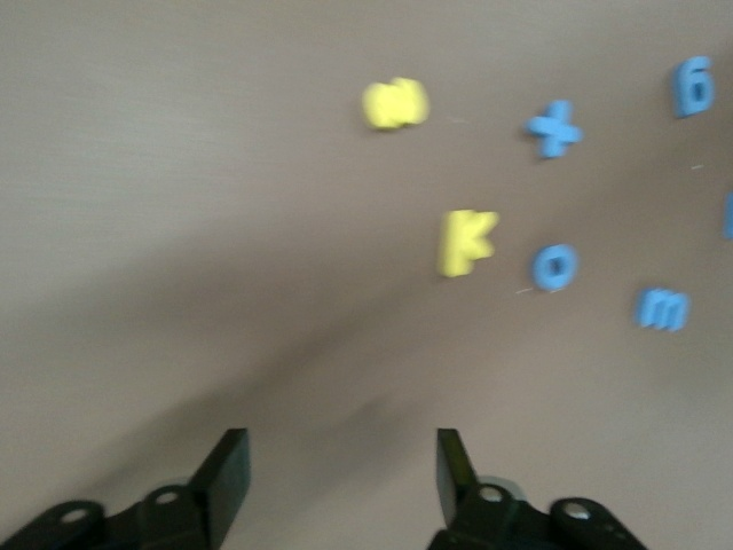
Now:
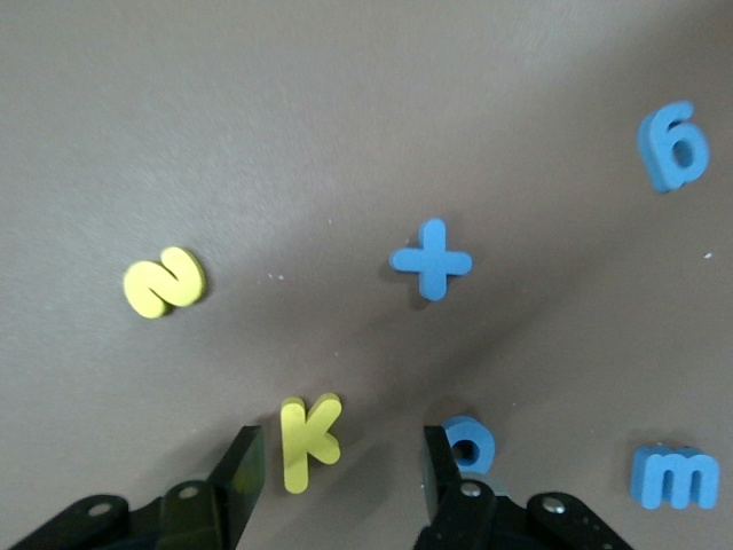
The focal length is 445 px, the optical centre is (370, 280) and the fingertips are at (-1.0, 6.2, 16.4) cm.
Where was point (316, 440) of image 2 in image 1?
[479, 240]
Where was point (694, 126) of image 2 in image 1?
[710, 75]
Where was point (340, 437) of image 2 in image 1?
[494, 240]
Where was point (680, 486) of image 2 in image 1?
[664, 313]
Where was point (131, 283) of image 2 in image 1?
[373, 98]
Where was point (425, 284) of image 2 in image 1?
[552, 144]
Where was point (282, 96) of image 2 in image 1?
out of view
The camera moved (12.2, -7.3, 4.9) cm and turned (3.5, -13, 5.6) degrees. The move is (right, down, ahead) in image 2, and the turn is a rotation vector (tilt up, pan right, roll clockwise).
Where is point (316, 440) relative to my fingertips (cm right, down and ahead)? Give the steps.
Match in image 1: (479, 240)
Lens distortion: small
Without the rotation = (479, 240) rotated by (-3.5, 13, -5.6) degrees = (590, 249)
Disparity in x = 590 - 316 = 274 px
Pixels from centre = 590 - 370 = 220 px
Depth = (focal length * move right - pixels from centre * move ahead) / disparity = (445 * 12.2 - 220 * 4.9) / 274 = (5429 - 1078) / 274 = 4351 / 274 = 15.9 cm
Right of the camera = (x - centre x) * depth / focal length = (316 - 370) * 15.9 / 445 = -1.9 cm
Down from the camera = (y - centre y) * depth / focal length = (440 - 280) * 15.9 / 445 = 5.7 cm
Offset = (right, down, depth) - fingertips = (-1.9, 5.7, 15.9) - (-1.0, 6.2, 16.4) = (-0.9, -0.5, -0.5) cm
Between the fingers? yes
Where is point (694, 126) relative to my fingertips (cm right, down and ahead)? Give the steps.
Match in image 1: (710, 75)
Lens distortion: small
Without the rotation = (710, 75) rotated by (-3.5, 13, -5.6) degrees = (863, 21)
Disparity in x = 863 - 694 = 169 px
Pixels from centre = 863 - 370 = 493 px
Depth = (focal length * move right - pixels from centre * move ahead) / disparity = (445 * 12.2 - 493 * 4.9) / 169 = (5429 - 2415.7) / 169 = 3013.3 / 169 = 17.8 cm
Right of the camera = (x - centre x) * depth / focal length = (694 - 370) * 17.8 / 445 = 13.0 cm
Down from the camera = (y - centre y) * depth / focal length = (126 - 280) * 17.8 / 445 = -6.2 cm
Offset = (right, down, depth) - fingertips = (13.0, -6.2, 17.8) - (-1.0, 6.2, 16.4) = (14.0, -12.4, 1.4) cm
Between the fingers? no
